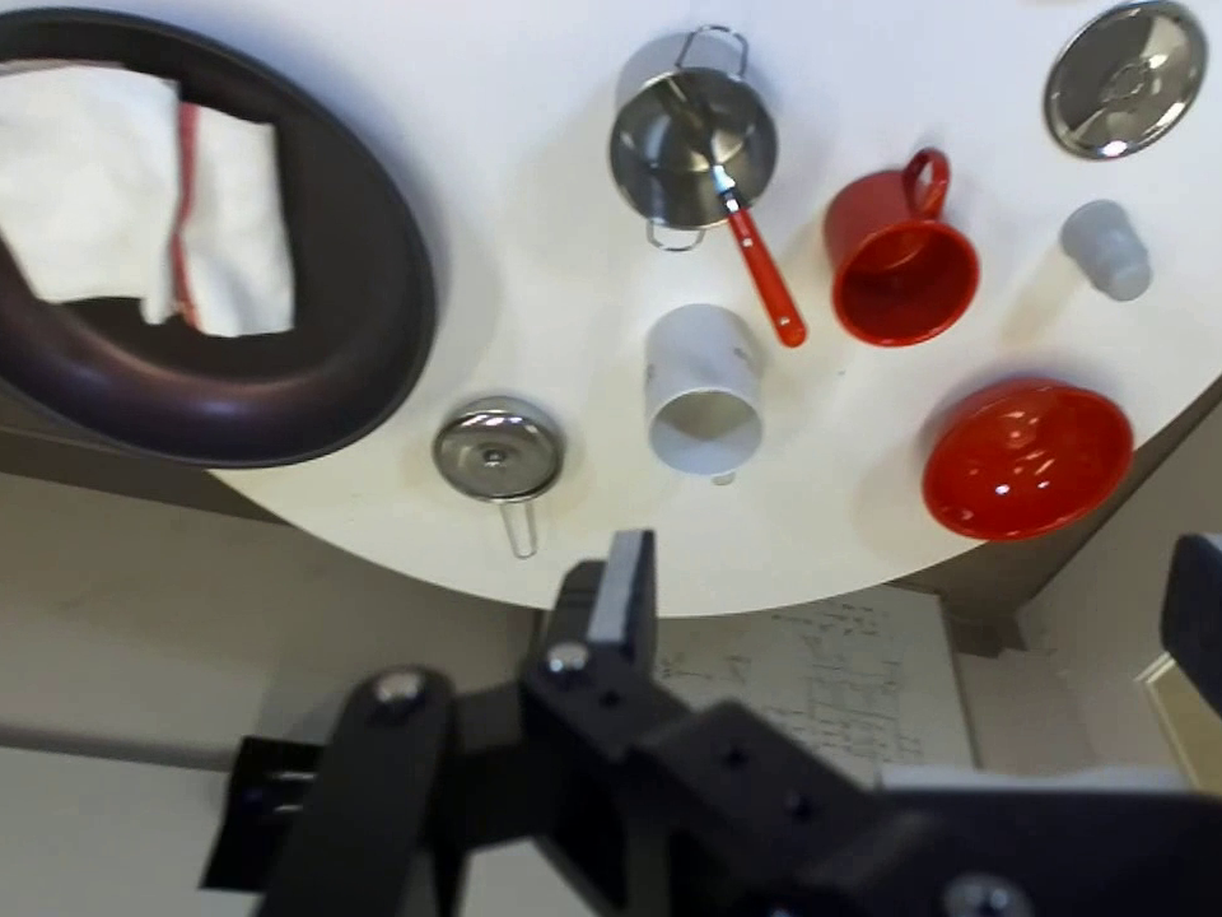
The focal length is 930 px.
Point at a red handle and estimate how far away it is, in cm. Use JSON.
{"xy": [761, 265], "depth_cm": 52.8}
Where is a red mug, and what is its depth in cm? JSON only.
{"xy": [903, 259], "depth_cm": 63.7}
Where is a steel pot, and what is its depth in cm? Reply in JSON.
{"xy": [699, 59], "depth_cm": 49.2}
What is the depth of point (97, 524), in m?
1.572
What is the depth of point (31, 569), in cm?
146.5
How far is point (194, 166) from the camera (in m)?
0.571
